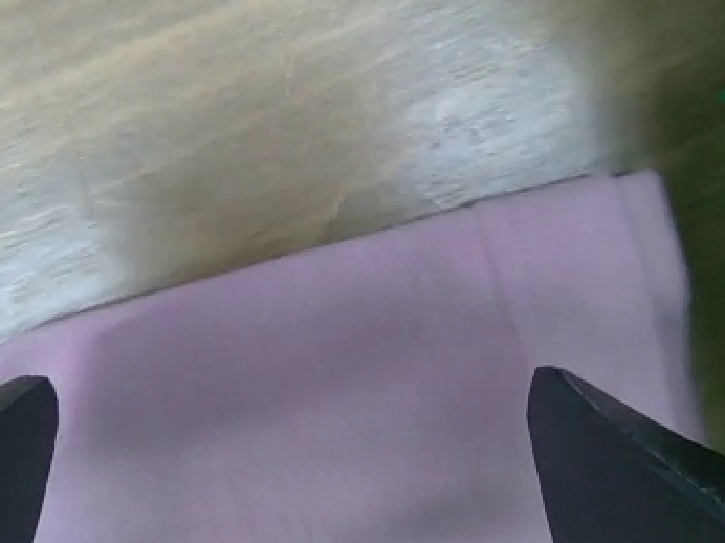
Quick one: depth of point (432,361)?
Approx. 170 mm.
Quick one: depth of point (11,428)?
Approx. 124 mm.
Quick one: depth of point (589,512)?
Approx. 121 mm.
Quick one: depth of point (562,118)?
Approx. 166 mm.
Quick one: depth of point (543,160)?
Approx. 166 mm.
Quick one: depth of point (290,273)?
Approx. 167 mm.
